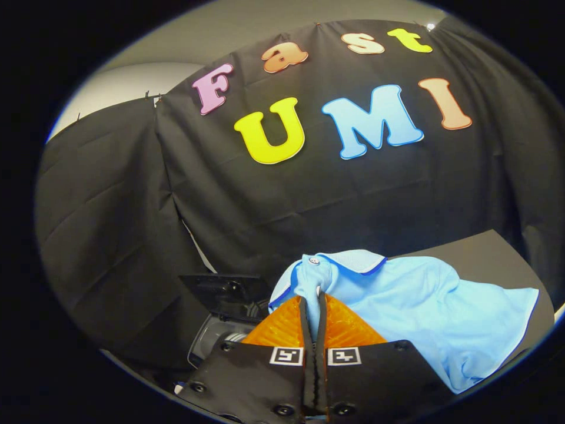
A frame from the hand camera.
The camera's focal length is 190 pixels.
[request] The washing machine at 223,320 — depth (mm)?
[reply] 546 mm.
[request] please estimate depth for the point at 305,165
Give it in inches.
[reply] 32.2 in.
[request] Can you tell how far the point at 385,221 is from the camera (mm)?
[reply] 757 mm.
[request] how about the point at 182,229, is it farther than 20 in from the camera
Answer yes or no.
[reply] Yes.
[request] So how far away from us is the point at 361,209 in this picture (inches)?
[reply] 31.0 in.
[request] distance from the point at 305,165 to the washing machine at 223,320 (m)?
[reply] 0.777 m.
